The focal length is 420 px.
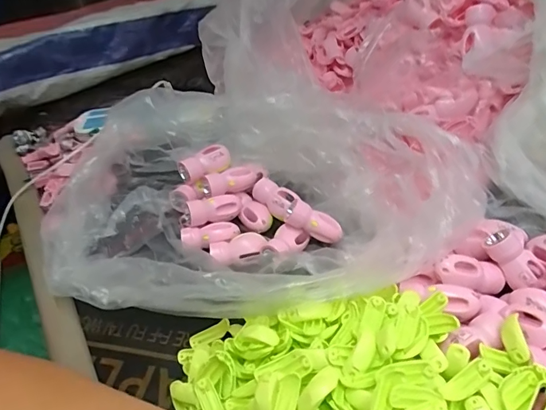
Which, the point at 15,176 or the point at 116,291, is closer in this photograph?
the point at 116,291

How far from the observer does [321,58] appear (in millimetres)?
714

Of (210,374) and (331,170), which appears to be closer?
(210,374)

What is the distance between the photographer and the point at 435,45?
1.711 ft

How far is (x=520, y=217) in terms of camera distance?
1.619 feet

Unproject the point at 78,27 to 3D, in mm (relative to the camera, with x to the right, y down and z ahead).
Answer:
(-347, -317, 759)

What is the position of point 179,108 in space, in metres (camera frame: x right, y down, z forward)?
(-0.118, -0.122, 0.536)

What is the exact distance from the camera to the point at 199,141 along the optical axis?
54.4 centimetres

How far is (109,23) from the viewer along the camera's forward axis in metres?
0.788

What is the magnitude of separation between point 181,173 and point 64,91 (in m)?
0.445

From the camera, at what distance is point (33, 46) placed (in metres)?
0.711

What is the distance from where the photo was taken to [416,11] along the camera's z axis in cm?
56.6

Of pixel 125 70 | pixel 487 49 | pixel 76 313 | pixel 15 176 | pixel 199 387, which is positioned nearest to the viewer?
pixel 199 387

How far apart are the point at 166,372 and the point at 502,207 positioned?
41.7cm

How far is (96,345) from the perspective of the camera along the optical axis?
0.425m

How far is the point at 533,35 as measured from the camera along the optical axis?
18.65 inches

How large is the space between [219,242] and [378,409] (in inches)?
9.78

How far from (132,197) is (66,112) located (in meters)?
0.369

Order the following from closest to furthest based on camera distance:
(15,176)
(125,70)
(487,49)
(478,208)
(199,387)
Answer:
1. (199,387)
2. (478,208)
3. (487,49)
4. (15,176)
5. (125,70)

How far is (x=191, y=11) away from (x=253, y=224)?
0.568 meters

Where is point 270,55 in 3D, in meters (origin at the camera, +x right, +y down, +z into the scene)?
(-0.003, -0.193, 0.547)

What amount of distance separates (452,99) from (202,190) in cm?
31.5

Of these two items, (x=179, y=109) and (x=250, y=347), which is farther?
(x=179, y=109)
